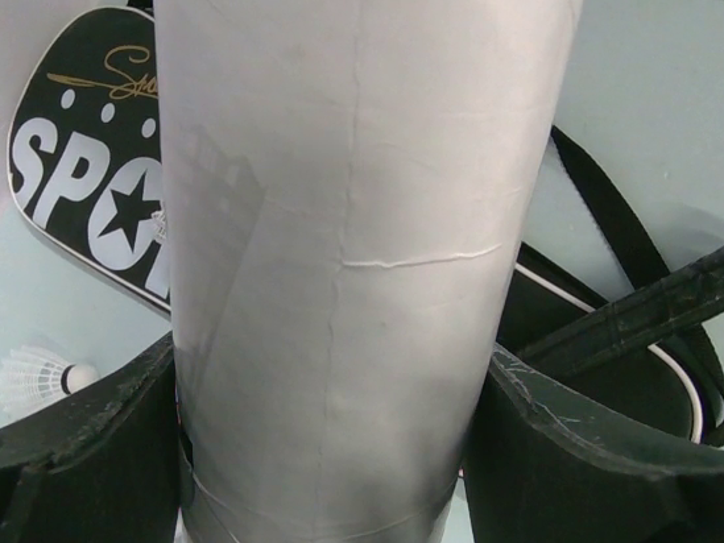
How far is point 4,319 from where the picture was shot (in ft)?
1.889

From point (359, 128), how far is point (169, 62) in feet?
0.091

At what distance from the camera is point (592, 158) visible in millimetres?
321

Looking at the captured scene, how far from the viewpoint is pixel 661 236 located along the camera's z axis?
0.300 m

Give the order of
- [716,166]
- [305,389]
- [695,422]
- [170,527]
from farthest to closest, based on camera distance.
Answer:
[716,166] → [695,422] → [170,527] → [305,389]

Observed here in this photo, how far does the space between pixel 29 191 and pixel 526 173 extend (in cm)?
61.0

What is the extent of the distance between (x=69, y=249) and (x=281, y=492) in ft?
1.656

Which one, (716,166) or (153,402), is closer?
(153,402)

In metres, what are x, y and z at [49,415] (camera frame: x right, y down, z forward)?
(-0.047, 0.022, 0.084)

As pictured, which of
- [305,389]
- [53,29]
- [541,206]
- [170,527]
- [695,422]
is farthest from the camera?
[53,29]

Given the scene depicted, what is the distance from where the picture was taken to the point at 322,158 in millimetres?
68

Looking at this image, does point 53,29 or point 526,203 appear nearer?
point 526,203

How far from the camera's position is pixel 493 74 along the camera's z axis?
6.7 centimetres

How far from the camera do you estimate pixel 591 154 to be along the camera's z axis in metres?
0.324

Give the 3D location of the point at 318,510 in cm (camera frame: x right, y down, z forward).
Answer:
(-0.7, 3.9, 9.2)

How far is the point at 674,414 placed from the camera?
0.265 metres

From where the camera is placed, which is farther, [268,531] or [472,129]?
[268,531]

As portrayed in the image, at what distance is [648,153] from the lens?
31.0cm

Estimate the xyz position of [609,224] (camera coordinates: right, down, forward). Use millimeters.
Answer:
(134, -25, 310)

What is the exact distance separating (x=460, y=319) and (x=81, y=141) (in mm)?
565

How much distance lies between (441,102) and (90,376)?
0.490 meters

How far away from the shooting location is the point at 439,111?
6.6 cm

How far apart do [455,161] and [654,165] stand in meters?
0.282
